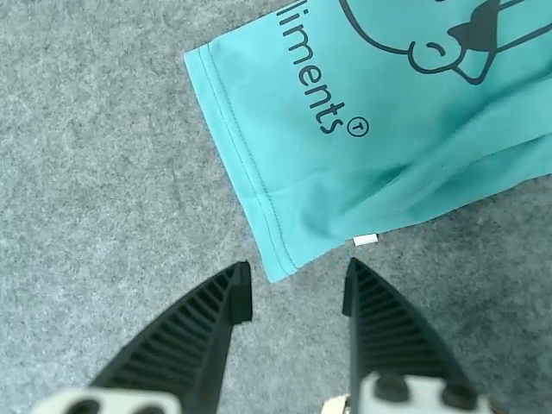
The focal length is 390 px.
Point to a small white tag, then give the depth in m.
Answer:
(366,239), 0.223 m

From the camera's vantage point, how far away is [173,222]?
237mm

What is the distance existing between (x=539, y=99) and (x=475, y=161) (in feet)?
0.140

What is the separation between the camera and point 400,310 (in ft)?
0.349

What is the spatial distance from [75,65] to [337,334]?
21.9 cm

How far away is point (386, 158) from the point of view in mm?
217

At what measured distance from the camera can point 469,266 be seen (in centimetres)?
22.1

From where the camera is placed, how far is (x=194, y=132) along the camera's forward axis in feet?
0.748

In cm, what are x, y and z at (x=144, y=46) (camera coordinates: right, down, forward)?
(-7.1, -9.0, 22.5)

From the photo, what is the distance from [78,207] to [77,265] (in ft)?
0.121

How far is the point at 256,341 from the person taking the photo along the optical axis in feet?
0.766

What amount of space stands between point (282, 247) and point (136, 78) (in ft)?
0.423

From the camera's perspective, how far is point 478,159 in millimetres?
210

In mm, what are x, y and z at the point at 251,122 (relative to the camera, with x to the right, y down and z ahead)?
(-10, -46, 222)

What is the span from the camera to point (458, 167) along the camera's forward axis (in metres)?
0.211
